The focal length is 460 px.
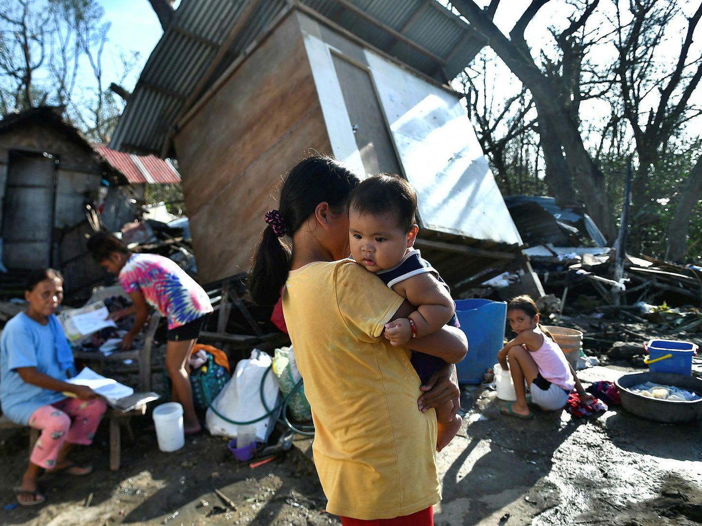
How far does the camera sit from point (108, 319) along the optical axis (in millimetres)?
5067

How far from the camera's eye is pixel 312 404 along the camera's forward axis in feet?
4.67

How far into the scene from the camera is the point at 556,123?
12959 mm

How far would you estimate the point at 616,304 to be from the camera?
8328mm

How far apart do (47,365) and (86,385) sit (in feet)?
1.17

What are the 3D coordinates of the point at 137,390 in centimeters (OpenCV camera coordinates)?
(-237, 141, 506)

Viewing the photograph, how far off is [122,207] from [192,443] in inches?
349

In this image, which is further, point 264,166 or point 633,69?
point 633,69

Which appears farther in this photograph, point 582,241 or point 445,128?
point 582,241

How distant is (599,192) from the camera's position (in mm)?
13264

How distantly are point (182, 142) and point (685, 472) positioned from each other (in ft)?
23.8

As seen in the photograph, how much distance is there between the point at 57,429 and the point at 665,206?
1655 cm

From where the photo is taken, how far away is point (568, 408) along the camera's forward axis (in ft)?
14.4

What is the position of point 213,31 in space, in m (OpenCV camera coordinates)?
(-1.89, -3.19, 6.31)

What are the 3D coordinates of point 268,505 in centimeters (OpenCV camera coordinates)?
(-60, 176, 333)

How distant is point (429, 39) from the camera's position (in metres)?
7.70

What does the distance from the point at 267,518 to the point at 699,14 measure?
17797 millimetres

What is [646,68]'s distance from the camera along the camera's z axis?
54.4 feet

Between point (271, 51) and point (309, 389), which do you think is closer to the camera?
point (309, 389)

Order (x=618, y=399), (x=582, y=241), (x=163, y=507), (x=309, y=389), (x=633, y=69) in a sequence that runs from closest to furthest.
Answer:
1. (x=309, y=389)
2. (x=163, y=507)
3. (x=618, y=399)
4. (x=582, y=241)
5. (x=633, y=69)

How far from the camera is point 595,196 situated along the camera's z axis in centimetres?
1324

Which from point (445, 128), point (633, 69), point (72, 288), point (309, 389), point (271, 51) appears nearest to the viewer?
point (309, 389)

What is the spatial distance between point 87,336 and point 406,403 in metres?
5.29
